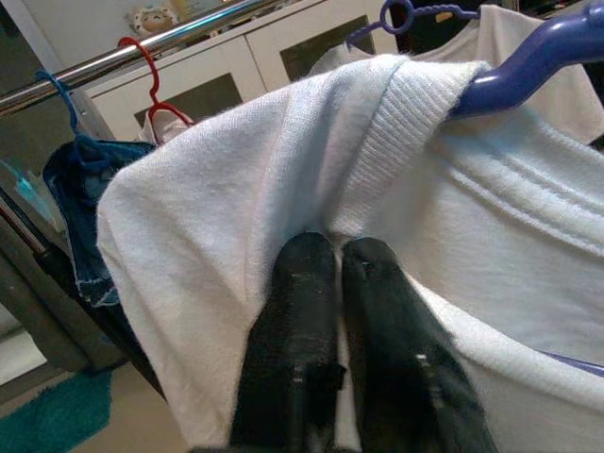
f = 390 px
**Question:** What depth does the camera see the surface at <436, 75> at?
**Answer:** 8.1 centimeters

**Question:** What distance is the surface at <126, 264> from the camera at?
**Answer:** 10.8 centimeters

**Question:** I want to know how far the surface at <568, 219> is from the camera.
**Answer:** 9.4 centimeters

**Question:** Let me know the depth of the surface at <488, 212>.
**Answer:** 9.9 centimeters

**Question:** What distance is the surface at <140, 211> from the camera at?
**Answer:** 10.1 centimeters

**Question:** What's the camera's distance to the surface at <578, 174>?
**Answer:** 9.3 centimeters

